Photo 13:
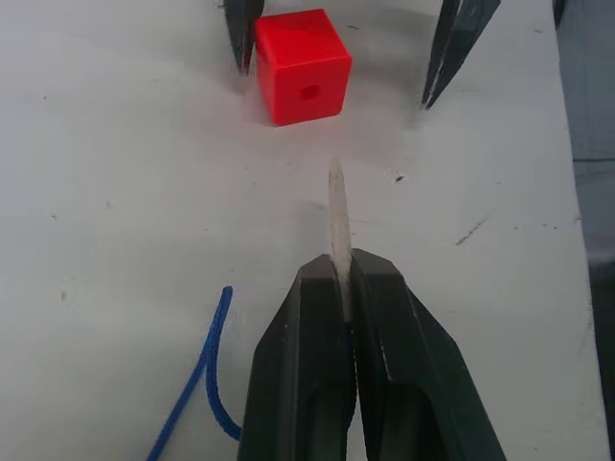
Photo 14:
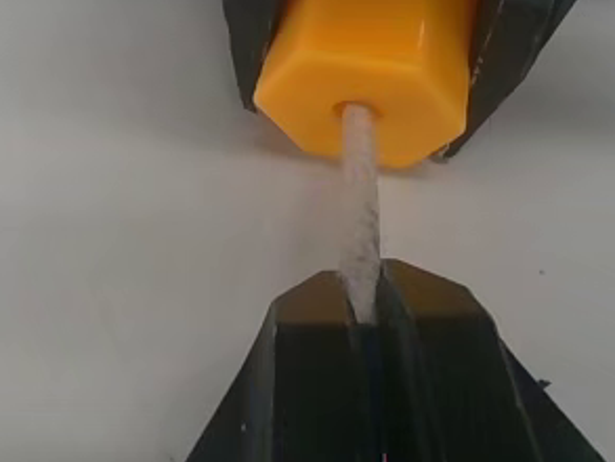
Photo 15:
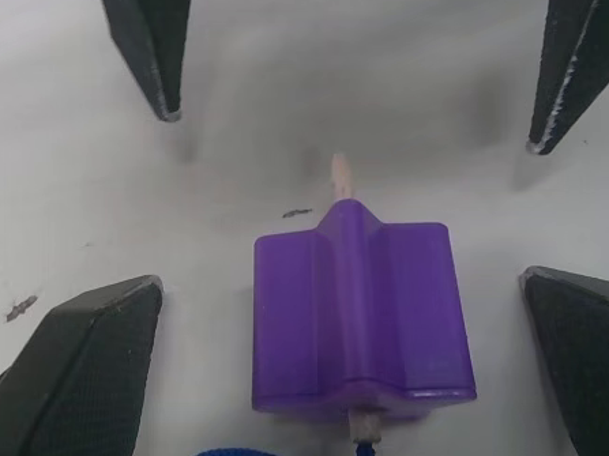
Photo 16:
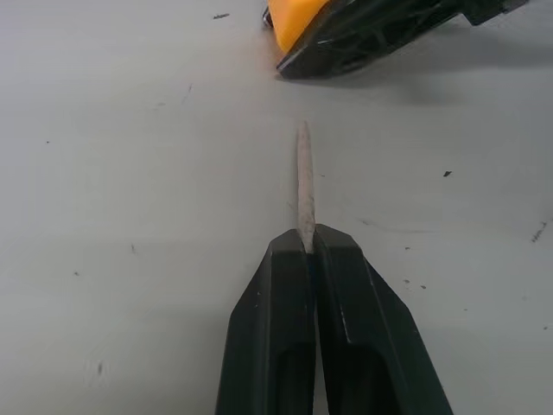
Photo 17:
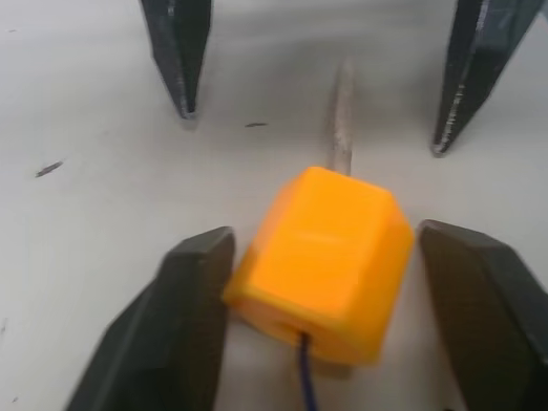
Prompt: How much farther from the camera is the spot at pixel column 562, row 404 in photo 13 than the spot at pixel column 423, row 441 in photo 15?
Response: 0.021 m.

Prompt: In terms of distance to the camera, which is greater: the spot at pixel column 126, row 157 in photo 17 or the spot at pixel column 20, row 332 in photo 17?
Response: The spot at pixel column 126, row 157 in photo 17.

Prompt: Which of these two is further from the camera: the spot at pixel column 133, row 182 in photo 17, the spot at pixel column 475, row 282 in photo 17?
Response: The spot at pixel column 133, row 182 in photo 17.

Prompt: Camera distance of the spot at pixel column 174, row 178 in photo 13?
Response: 0.135 m.

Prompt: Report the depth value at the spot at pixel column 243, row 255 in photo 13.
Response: 0.124 m.

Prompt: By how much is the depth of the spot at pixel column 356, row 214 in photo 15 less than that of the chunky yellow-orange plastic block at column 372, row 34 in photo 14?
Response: 0.029 m.

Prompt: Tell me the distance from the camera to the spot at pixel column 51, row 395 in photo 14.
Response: 0.118 m.

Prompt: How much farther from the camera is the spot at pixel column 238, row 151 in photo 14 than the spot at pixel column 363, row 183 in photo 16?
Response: 0.023 m.

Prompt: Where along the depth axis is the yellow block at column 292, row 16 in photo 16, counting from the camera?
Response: 0.123 m.

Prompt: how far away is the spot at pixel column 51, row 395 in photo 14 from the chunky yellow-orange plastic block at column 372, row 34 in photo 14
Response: 0.068 m.

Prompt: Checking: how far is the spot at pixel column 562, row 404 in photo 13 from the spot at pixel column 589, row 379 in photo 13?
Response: 0.013 m.

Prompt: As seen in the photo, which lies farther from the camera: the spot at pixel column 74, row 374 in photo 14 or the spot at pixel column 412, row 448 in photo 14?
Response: The spot at pixel column 74, row 374 in photo 14.

